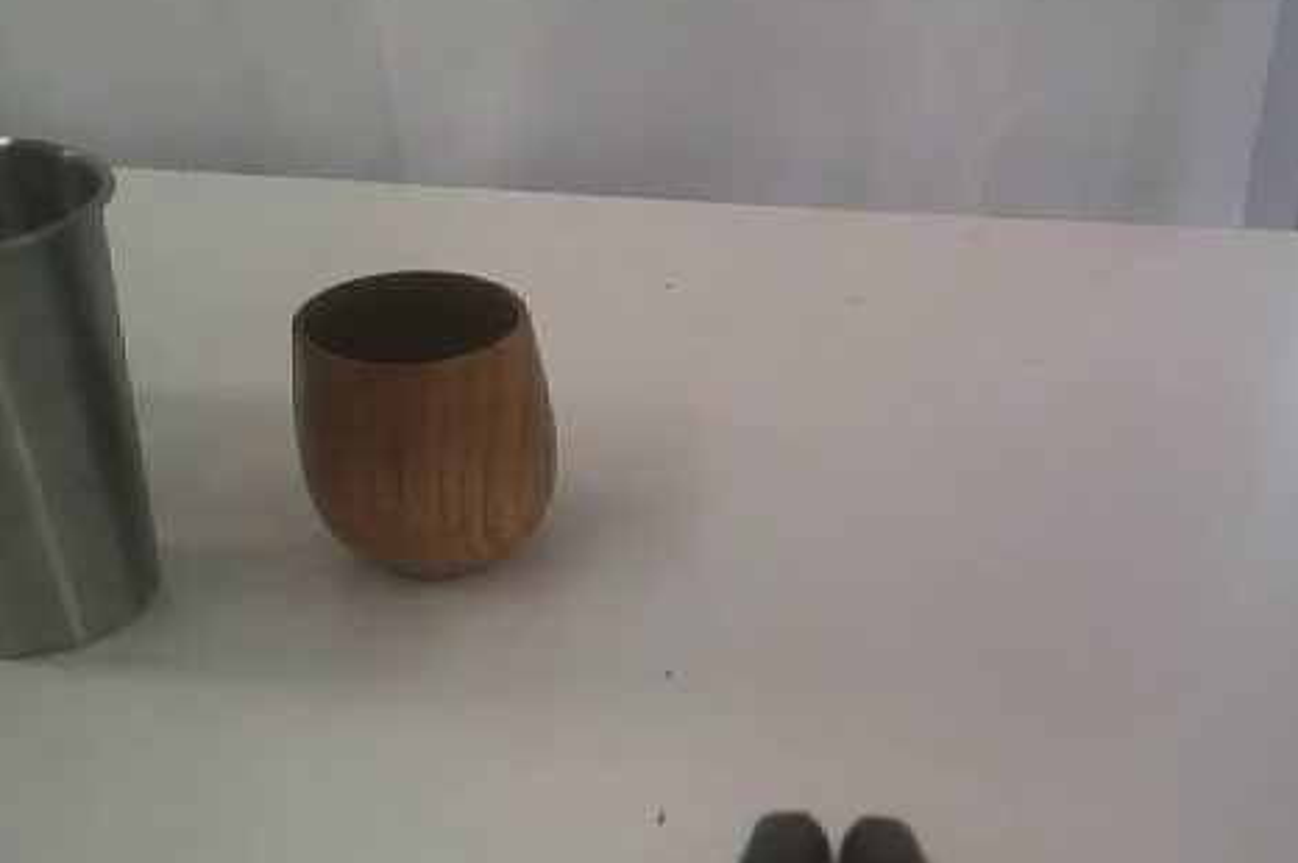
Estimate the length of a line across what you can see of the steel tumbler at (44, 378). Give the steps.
True size ~ 14.6 cm
Edges: (44, 143), (44, 652)
Apparent size = 652 - 143 = 509 px
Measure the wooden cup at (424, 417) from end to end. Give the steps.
True size ~ 10.4 cm
Edges: (402, 274), (448, 573)
Apparent size = sqrt((448 - 402)**2 + (573 - 274)**2) = 303 px
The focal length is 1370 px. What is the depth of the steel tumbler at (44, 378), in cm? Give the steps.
Distance = focal length * true size / apparent size = 1370 * 14.6 / 509 = 39.3 cm
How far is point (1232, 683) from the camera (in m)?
0.432
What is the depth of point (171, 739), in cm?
38.6
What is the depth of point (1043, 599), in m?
0.463
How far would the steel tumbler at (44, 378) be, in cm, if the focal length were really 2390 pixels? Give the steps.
Distance = focal length * true size / apparent size = 2390 * 14.6 / 509 = 68.6 cm
